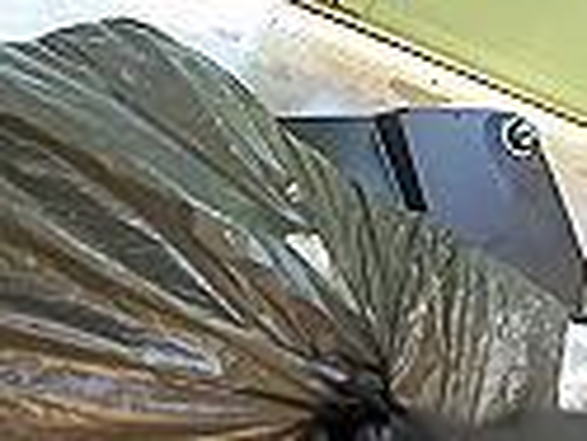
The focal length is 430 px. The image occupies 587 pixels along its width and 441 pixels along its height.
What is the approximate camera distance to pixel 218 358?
4.63 inches

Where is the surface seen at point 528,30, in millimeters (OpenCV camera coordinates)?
(583, -473, 1075)

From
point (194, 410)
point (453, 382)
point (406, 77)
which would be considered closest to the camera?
point (194, 410)

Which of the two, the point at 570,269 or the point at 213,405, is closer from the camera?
the point at 213,405

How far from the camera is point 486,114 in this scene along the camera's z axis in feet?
2.023

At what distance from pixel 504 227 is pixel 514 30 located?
28.56 inches

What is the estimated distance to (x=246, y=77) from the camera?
813 millimetres

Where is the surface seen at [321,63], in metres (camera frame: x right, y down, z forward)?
(0.057, -0.321, 0.870)

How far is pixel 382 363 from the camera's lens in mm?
133

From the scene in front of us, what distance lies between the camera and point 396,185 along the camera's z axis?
58.6 cm

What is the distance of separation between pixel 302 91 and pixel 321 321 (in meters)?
0.774

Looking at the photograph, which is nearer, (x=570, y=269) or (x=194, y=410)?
(x=194, y=410)

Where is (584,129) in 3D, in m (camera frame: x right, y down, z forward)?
(0.782, -0.247, 1.167)

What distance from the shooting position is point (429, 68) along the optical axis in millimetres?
955

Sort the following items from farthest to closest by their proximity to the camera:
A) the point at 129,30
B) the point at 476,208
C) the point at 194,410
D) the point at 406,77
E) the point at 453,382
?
1. the point at 406,77
2. the point at 476,208
3. the point at 129,30
4. the point at 453,382
5. the point at 194,410

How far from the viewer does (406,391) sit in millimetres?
132

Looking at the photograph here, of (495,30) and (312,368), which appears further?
(495,30)

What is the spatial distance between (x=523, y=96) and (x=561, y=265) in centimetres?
64.3

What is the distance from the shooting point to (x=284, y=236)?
0.133 meters

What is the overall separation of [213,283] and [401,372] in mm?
65

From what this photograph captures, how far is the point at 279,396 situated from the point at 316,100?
2.584 ft

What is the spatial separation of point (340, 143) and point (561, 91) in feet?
2.774

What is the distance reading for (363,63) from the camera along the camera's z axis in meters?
0.901
